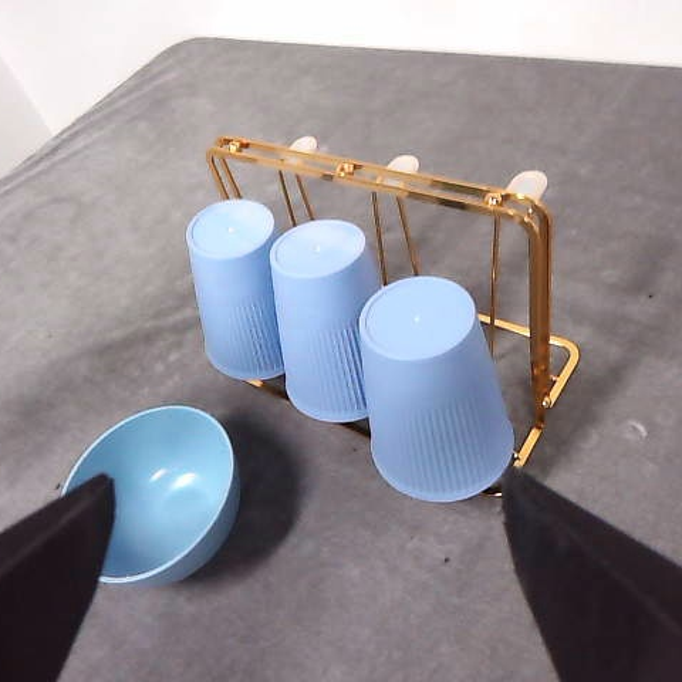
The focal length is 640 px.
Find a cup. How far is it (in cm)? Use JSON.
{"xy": [441, 426], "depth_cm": 31.3}
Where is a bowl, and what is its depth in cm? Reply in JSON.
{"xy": [169, 461], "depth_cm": 45.4}
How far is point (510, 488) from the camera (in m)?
0.12
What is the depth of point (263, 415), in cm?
48.5
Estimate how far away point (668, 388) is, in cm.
40.4
